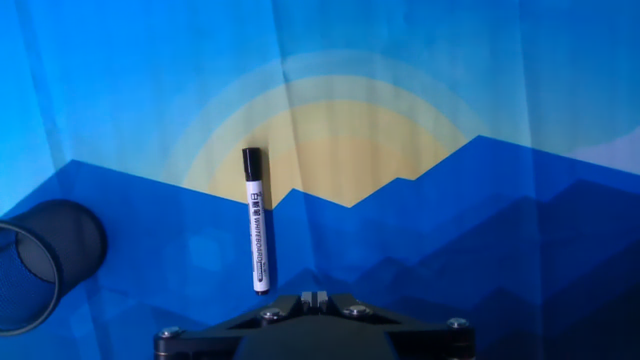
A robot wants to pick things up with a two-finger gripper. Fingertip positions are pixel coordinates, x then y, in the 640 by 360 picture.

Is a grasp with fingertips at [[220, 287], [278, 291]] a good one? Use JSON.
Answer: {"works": false, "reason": "off_balance"}

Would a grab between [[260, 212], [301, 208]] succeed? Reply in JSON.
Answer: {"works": false, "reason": "finger_hits_object"}

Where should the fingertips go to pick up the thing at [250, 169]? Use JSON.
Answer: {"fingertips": [[238, 223], [276, 220]]}

